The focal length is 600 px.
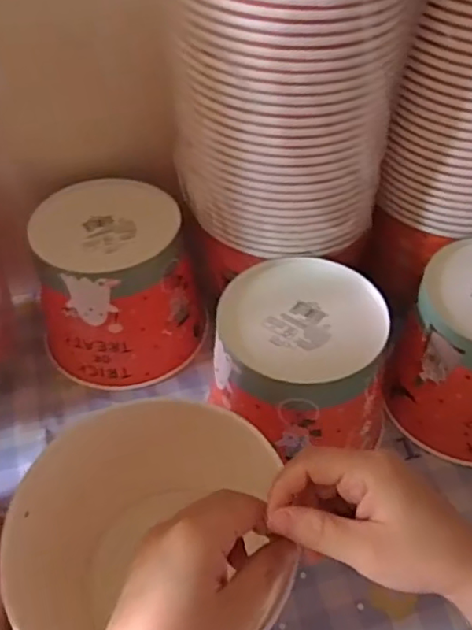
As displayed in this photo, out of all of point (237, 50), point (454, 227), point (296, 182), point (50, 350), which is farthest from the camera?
point (50, 350)

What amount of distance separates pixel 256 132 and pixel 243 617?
304 mm

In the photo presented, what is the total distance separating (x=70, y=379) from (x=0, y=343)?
7.6cm

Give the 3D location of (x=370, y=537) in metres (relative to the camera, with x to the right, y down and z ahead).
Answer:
(0.065, 0.107, 0.284)

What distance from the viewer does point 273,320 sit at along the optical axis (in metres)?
0.471

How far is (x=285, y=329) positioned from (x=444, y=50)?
22.8 centimetres

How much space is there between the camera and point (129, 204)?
570 millimetres

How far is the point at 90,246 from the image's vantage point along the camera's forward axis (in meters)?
0.530

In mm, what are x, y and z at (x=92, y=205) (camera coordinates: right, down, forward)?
(-130, -100, 570)

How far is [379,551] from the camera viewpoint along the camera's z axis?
0.929 ft

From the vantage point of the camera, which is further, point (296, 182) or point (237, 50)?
point (296, 182)

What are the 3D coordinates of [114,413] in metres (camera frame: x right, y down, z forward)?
(-0.071, 0.059, 0.365)

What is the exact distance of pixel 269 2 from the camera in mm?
357

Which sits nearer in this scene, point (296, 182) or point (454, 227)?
point (296, 182)

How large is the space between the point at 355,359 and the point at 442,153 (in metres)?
0.183

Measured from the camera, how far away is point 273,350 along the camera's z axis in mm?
450

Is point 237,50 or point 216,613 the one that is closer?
point 216,613

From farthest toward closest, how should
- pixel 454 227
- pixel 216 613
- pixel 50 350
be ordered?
pixel 50 350, pixel 454 227, pixel 216 613

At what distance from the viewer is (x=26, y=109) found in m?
0.791

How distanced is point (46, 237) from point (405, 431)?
36.0 centimetres

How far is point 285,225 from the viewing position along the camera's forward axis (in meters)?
0.483

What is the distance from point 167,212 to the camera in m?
0.561

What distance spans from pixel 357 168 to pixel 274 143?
0.229 ft
